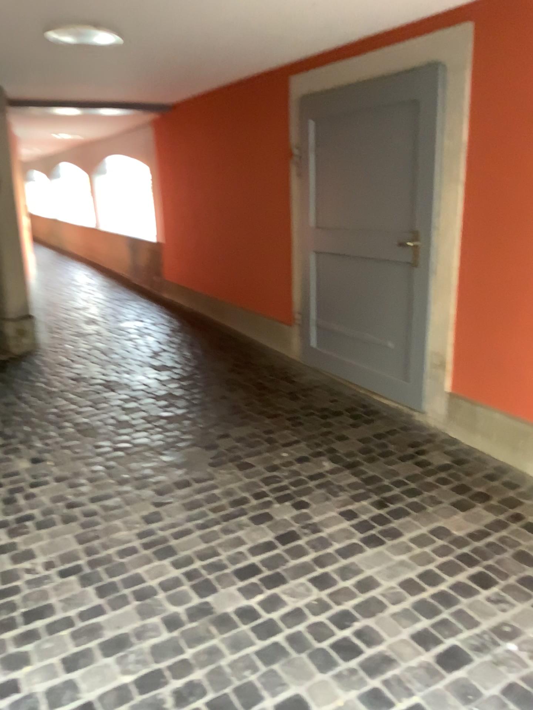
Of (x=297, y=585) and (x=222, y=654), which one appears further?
(x=297, y=585)

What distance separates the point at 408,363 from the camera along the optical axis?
11.3ft

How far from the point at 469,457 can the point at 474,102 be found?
1739 millimetres

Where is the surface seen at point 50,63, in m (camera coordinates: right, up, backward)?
(-1.37, 1.82, -3.68)

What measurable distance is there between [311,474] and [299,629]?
1.02 metres

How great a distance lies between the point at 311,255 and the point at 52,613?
9.41 ft

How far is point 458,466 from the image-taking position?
2.92 m

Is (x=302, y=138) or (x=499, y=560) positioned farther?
(x=302, y=138)

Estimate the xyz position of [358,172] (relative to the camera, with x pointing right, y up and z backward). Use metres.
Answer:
(0.55, 1.10, -3.55)

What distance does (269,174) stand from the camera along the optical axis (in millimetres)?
4484

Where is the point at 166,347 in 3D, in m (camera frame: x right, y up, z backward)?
(-0.84, 0.05, -4.88)

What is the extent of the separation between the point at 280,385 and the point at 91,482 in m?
1.59

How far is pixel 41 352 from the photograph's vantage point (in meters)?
4.79

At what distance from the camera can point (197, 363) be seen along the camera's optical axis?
447 cm

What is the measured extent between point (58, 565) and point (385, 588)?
1214mm

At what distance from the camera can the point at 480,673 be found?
1725mm

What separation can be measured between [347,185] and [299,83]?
33.1 inches

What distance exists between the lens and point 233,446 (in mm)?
3164

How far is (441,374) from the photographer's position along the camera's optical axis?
3.23 m

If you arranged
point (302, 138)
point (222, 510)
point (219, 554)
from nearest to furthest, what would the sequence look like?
1. point (219, 554)
2. point (222, 510)
3. point (302, 138)

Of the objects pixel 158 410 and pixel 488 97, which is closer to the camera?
pixel 488 97

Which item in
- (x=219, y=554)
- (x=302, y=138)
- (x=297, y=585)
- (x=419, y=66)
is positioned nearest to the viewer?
(x=297, y=585)

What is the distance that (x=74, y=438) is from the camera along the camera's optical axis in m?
3.27
